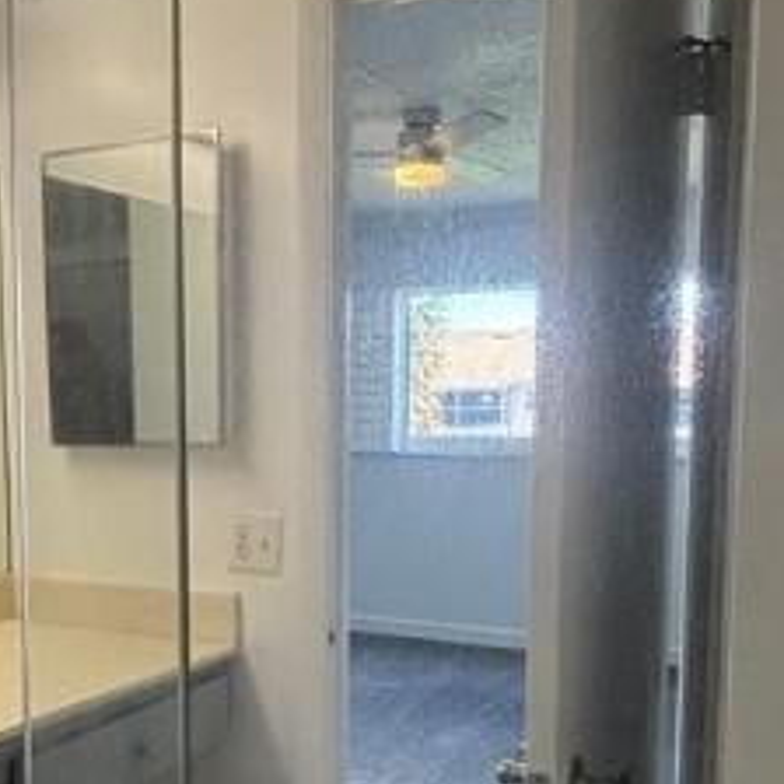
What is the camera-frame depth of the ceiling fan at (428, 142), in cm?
199.5
